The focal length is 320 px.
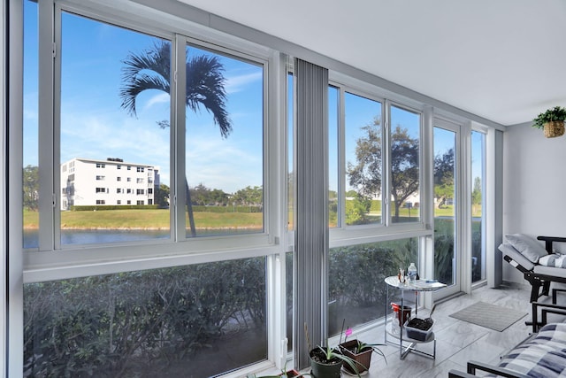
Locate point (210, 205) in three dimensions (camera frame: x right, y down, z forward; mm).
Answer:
(-536, 123, 2365)

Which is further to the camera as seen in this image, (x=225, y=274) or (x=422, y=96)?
(x=422, y=96)

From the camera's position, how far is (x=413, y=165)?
4000mm

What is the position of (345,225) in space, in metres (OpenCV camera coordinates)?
(0.62, 0.36, 3.19)

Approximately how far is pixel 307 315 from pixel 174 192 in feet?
4.62

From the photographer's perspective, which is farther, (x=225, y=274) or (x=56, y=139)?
(x=225, y=274)

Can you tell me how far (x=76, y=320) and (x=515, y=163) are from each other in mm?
6098

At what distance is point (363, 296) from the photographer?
3449 mm

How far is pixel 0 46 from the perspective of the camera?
152 centimetres

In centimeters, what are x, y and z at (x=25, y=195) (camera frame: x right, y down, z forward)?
(-137, 3, 171)

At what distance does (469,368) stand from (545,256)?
3.68 metres

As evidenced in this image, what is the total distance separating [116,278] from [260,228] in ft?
3.51

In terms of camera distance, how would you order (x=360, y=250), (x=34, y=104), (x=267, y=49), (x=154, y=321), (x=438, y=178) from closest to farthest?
(x=34, y=104) → (x=154, y=321) → (x=267, y=49) → (x=360, y=250) → (x=438, y=178)

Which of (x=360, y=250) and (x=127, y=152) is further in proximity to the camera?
(x=360, y=250)

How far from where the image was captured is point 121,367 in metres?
2.03

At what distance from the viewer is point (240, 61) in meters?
2.54

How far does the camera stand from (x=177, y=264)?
211 cm

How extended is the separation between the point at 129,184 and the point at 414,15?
213 cm

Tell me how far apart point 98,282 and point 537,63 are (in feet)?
12.6

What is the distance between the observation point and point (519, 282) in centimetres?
518

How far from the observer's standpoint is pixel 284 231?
260cm

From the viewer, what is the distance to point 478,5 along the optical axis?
1979 millimetres

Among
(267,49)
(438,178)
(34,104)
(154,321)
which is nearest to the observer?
(34,104)
